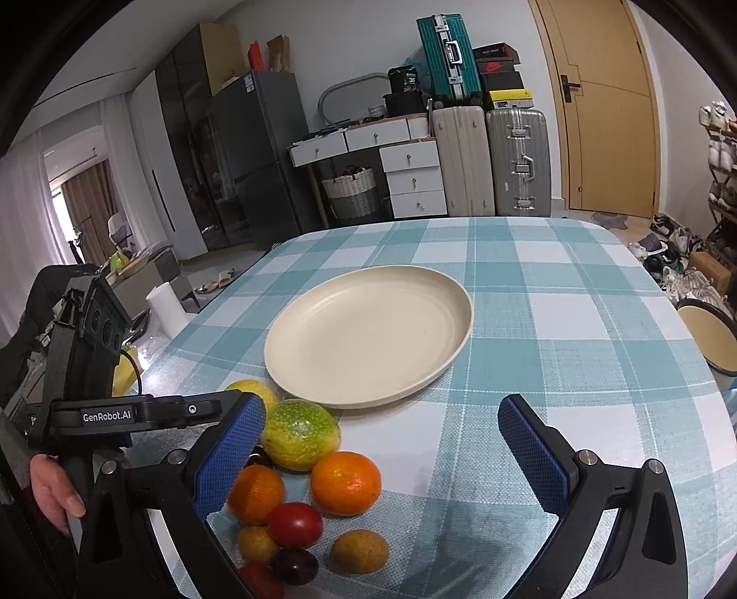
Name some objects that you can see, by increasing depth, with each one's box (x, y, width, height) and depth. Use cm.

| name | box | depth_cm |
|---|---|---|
| brown kiwi fruit | [330, 529, 59, 45] | 10.5 |
| red tomato | [267, 502, 56, 47] | 11.8 |
| dark purple fruit | [244, 445, 29, 24] | 16.9 |
| beige round plate | [264, 265, 209, 143] | 27.4 |
| white paper roll | [146, 282, 44, 57] | 52.3 |
| silver suitcase | [486, 108, 65, 109] | 119.1 |
| silver suitcase | [432, 106, 64, 111] | 129.6 |
| dark gray refrigerator | [209, 71, 113, 178] | 150.4 |

